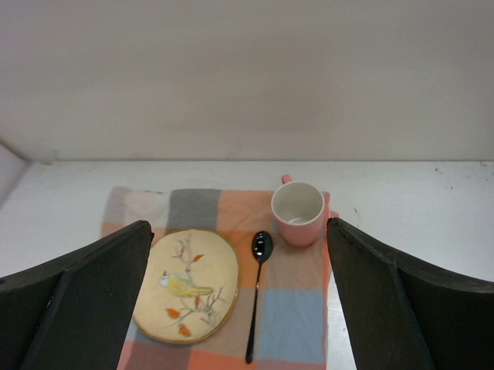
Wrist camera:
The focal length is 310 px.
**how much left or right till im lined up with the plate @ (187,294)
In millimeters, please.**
left 98

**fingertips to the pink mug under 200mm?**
no

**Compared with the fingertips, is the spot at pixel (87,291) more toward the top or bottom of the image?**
bottom

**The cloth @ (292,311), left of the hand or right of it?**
right

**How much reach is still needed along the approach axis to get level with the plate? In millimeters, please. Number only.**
114

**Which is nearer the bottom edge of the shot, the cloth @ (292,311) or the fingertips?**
the cloth @ (292,311)

